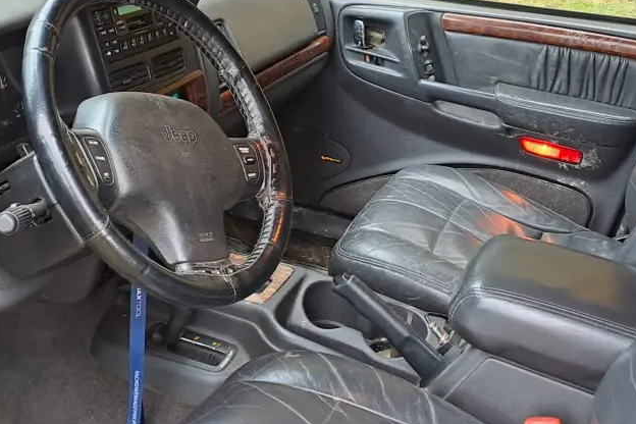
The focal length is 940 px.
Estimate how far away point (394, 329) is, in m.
1.408
